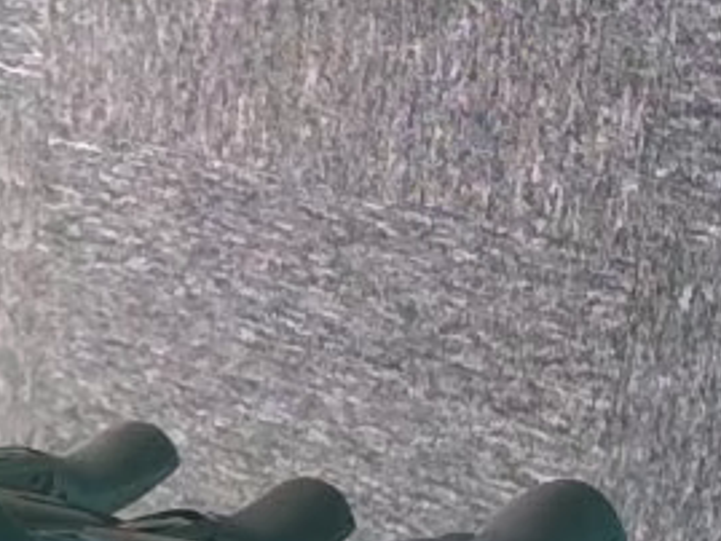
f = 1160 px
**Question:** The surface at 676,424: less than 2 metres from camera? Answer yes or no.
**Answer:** yes

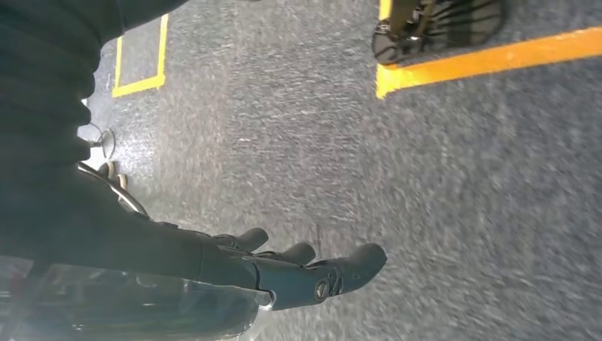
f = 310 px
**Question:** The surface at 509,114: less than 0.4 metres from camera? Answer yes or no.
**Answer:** no

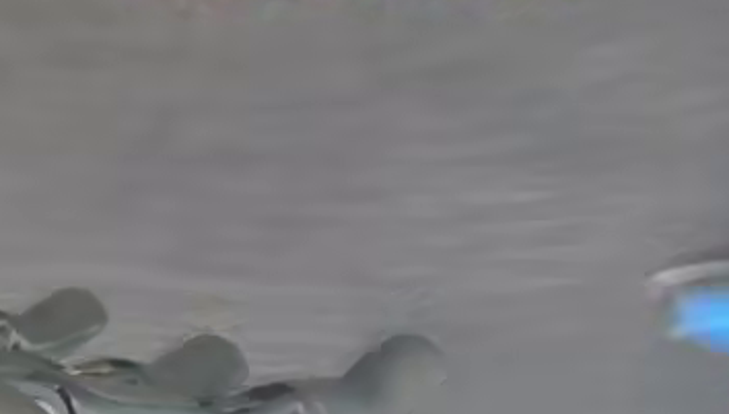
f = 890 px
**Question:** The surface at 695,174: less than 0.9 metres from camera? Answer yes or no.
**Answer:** yes

